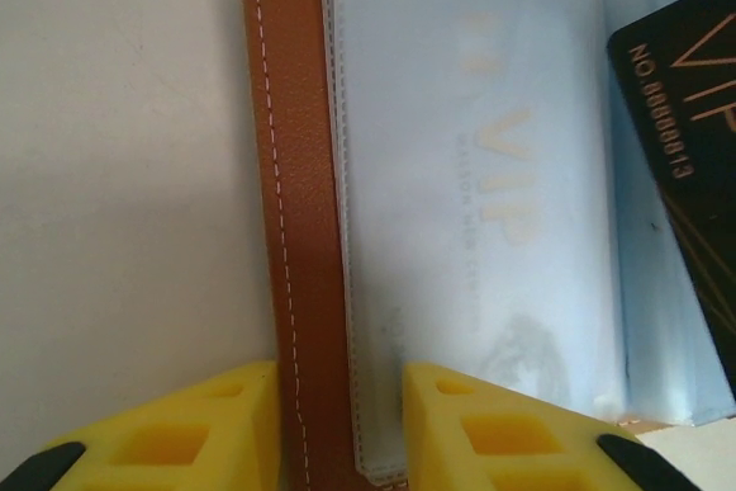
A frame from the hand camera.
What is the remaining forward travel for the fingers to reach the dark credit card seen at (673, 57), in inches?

1.1 inches.

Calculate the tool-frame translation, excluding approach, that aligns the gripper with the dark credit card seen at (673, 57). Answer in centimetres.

Right 6.4 centimetres / up 5.6 centimetres.

